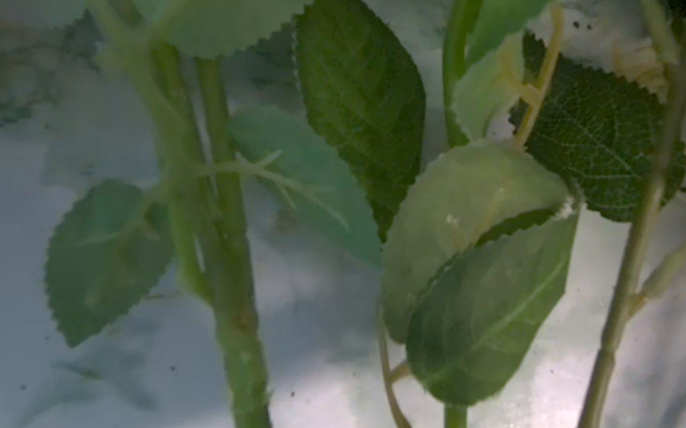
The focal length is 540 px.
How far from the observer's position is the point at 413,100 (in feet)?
0.348

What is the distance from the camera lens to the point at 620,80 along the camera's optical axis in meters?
0.119

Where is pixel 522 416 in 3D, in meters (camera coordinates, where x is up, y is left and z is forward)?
(-0.049, -0.048, 0.137)

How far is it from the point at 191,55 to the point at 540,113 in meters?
0.082

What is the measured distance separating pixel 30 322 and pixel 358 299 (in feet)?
0.218

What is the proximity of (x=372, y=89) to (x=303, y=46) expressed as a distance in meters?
0.015

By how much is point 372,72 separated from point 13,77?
0.070 metres

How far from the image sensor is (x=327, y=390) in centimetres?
12.9

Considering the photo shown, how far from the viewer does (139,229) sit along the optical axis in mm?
91

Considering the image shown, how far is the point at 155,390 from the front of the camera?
0.404 feet

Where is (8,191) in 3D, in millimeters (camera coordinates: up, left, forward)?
(5, 64, 116)

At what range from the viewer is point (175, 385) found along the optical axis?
12.4 cm

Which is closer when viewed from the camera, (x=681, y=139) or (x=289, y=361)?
(x=681, y=139)

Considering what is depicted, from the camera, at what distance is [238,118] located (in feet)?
0.296

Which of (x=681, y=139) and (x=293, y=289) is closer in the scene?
(x=681, y=139)

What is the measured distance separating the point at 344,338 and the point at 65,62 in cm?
8.0

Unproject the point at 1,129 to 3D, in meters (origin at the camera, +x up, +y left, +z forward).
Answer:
(0.016, 0.065, 0.114)

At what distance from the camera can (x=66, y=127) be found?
0.379ft

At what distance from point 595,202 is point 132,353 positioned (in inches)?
4.25

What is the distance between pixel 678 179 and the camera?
0.344 ft
